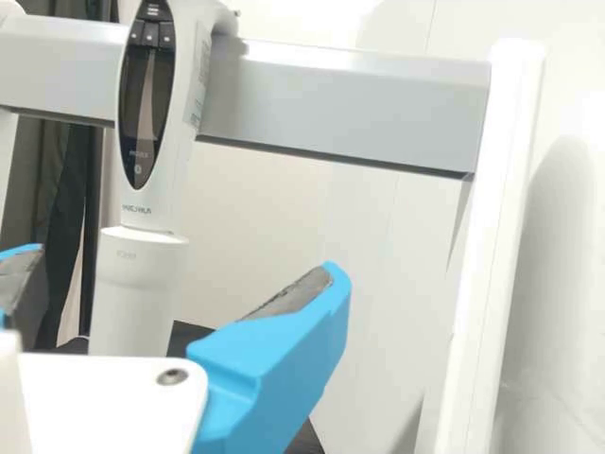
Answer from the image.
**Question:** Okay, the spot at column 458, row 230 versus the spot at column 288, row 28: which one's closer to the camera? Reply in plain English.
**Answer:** The spot at column 458, row 230, by the look of it.

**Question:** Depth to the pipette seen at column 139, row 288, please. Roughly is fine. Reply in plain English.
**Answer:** The pipette seen at column 139, row 288 sits about 0.17m away.

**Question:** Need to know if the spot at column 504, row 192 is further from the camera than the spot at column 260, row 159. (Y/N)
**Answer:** N.

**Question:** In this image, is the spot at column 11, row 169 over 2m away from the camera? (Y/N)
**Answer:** N.

